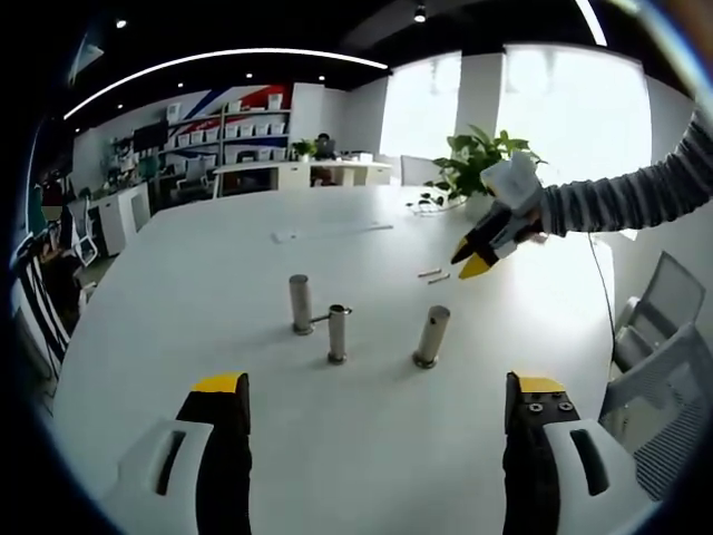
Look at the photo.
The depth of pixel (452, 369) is 0.22 m.
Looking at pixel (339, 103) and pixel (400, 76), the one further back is pixel (339, 103).
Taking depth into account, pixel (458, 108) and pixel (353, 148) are 3.03 m apart.
